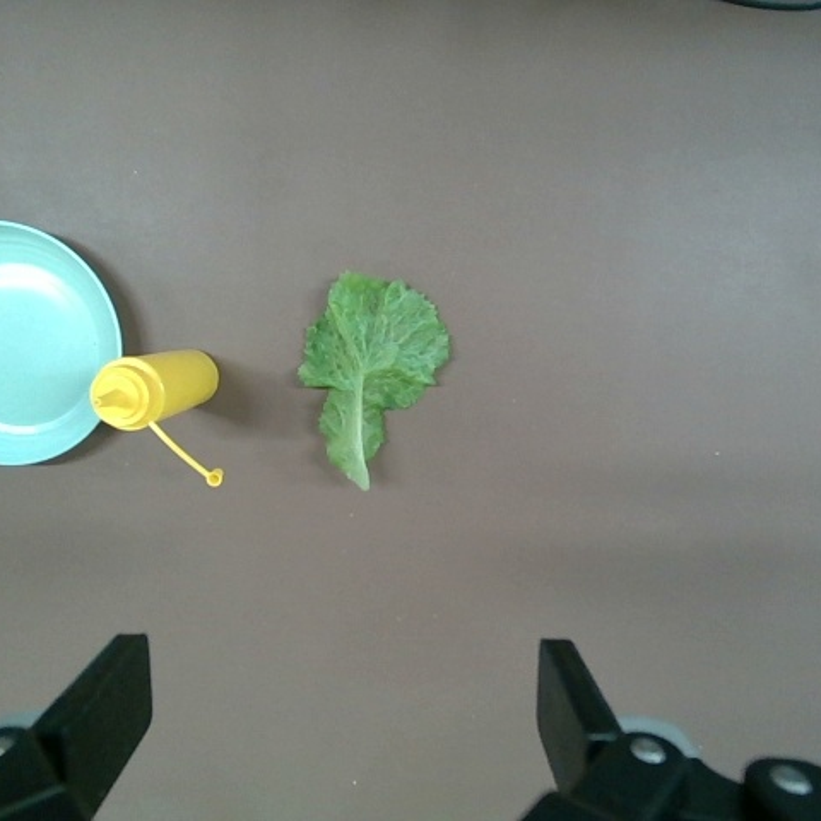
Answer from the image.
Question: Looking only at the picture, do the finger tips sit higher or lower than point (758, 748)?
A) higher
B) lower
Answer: A) higher

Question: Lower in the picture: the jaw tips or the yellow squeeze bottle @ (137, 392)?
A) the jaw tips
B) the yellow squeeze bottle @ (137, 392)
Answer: A) the jaw tips

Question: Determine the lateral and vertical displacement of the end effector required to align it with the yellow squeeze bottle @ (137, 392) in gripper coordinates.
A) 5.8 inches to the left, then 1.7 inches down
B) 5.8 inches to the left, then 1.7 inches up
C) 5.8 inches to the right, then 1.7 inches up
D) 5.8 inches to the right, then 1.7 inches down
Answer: B) 5.8 inches to the left, then 1.7 inches up

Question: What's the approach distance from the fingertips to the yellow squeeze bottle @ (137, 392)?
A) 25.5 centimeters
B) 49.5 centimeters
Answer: A) 25.5 centimeters

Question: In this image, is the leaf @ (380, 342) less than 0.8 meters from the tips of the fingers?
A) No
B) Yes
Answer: B) Yes

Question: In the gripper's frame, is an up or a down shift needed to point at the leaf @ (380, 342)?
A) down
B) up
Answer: B) up

